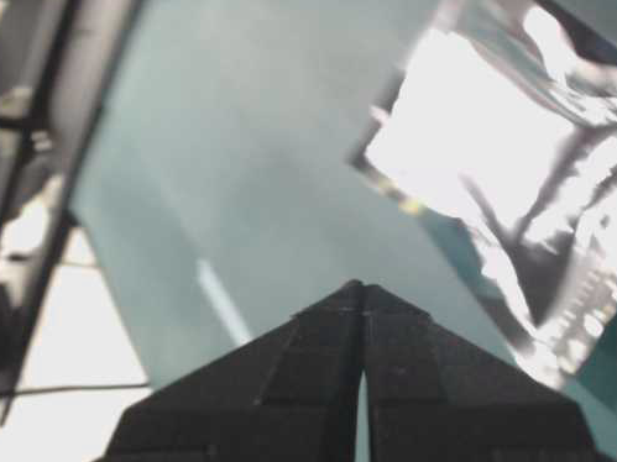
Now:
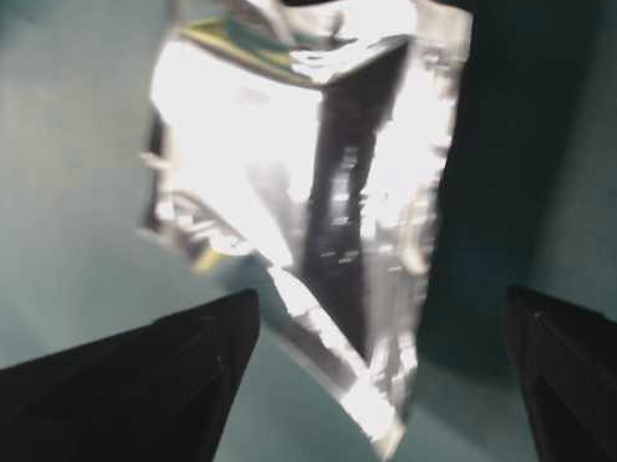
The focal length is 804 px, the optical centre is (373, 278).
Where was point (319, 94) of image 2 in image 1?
[570, 125]
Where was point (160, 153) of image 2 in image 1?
[390, 112]
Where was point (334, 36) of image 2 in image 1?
[604, 90]
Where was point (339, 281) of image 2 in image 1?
[541, 264]
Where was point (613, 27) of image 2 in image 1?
out of view
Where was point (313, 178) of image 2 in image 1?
[546, 184]
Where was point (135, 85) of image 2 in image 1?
[377, 49]
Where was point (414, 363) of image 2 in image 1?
[588, 341]
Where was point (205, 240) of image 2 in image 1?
[414, 195]
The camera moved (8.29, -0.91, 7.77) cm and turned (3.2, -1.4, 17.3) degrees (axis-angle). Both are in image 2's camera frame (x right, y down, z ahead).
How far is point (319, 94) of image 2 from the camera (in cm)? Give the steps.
Same point in image 1: (570, 125)
Lens distortion: small
With the camera's turn undone = (570, 125) rotated by (-3.2, 1.4, -17.3) degrees = (541, 116)
Shift in x = 541 - 319 = 222 px
Pixels from centre = 541 - 373 = 168 px
Depth = (focal length × move right - pixels from centre × move ahead) / shift = (804 × 8.29 - 168 × 7.77) / 222 = (6665.16 - 1305.36) / 222 = 5359.8 / 222 = 24.1 cm
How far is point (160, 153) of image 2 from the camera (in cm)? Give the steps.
Same point in image 1: (390, 112)
Lens distortion: small
With the camera's turn undone = (390, 112) rotated by (-3.2, 1.4, -17.3) degrees = (366, 157)
Shift in x = 366 - 160 = 206 px
Pixels from centre = 366 - 373 = -7 px
Depth = (focal length × move right - pixels from centre × move ahead) / shift = (804 × 8.29 - (-7) × 7.77) / 206 = (6665.16 - (-54.39)) / 206 = 6719.55 / 206 = 32.6 cm
